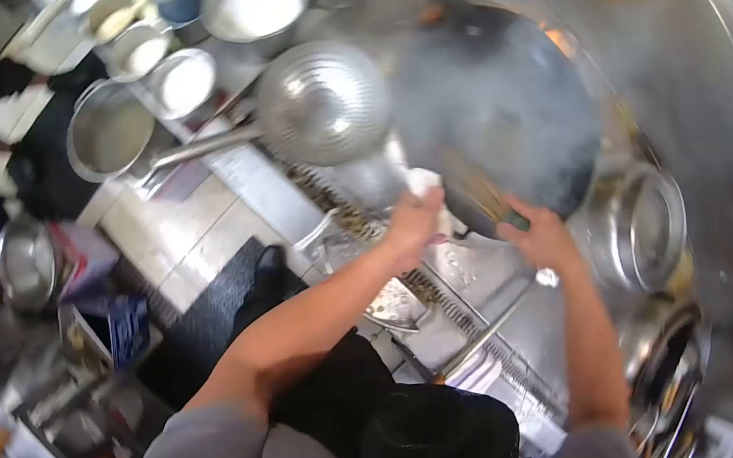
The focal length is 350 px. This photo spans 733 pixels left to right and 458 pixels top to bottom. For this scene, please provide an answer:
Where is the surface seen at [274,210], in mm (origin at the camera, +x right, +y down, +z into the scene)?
(-162, -32, 609)

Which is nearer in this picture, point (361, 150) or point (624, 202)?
point (361, 150)

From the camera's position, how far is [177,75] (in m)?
0.48

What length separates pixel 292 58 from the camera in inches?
23.43

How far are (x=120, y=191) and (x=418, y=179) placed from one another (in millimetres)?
1329

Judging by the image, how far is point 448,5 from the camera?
580 millimetres

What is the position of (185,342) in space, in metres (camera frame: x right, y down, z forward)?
(-0.754, 0.496, 1.295)

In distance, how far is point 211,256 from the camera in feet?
4.41

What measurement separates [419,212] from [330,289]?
0.519 feet

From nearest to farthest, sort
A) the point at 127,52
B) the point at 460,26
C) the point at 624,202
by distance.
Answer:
1. the point at 127,52
2. the point at 460,26
3. the point at 624,202

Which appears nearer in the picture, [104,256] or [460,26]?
[460,26]

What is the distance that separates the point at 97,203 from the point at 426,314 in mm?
1392

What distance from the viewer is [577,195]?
0.61m

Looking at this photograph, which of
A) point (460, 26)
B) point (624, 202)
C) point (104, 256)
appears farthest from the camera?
point (104, 256)

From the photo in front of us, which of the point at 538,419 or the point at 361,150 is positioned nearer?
the point at 361,150

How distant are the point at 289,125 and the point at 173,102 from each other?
0.21 metres

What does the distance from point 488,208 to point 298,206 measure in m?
0.33

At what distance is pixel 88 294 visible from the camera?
1.02 meters

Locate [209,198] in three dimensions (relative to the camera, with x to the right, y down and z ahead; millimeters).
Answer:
(-659, -125, 1369)

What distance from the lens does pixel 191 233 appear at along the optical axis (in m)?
1.33

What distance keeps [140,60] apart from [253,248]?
3.164 ft

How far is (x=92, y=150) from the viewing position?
647mm

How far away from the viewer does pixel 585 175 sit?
61.7cm
